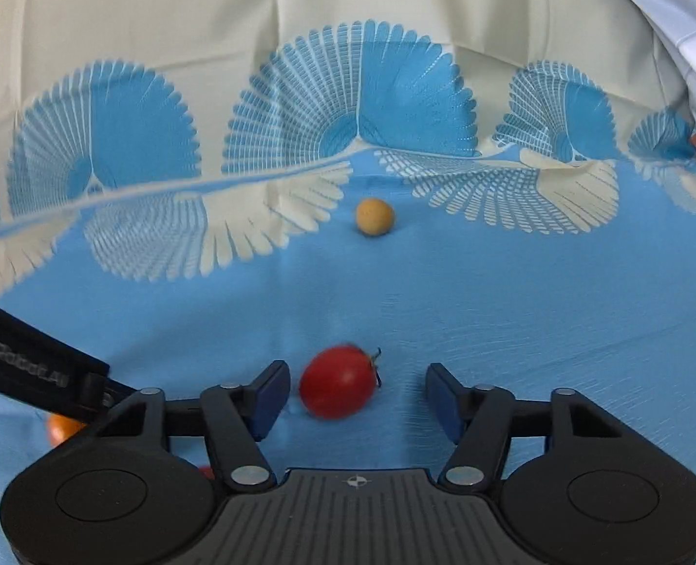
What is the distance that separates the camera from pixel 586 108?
0.384m

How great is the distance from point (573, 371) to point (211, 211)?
285mm

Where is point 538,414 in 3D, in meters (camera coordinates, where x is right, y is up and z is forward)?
(0.049, -0.034, 0.080)

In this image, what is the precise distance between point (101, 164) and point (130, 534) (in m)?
0.400

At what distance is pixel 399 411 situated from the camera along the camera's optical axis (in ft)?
0.480

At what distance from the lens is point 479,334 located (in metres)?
0.177

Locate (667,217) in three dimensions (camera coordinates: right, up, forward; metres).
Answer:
(0.324, 0.067, 0.260)

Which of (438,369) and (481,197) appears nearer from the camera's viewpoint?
(438,369)

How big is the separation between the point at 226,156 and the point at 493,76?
0.966 ft

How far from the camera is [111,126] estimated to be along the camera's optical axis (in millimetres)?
301

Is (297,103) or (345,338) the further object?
(297,103)

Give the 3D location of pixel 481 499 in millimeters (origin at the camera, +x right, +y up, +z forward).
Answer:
(22, -36, 50)

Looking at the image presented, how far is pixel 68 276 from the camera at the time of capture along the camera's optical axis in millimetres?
238

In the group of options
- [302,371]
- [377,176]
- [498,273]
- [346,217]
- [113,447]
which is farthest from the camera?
[377,176]

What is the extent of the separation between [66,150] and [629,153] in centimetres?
76.9

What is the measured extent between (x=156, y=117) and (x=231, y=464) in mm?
367

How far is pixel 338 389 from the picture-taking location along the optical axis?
0.140 meters

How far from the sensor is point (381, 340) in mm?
178

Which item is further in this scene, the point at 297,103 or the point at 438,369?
the point at 297,103

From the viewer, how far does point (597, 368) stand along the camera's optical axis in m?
0.153

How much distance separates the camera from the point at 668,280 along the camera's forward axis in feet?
0.651

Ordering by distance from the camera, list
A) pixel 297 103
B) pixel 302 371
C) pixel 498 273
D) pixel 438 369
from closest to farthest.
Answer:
pixel 438 369, pixel 302 371, pixel 498 273, pixel 297 103

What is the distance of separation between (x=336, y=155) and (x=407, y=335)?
223mm
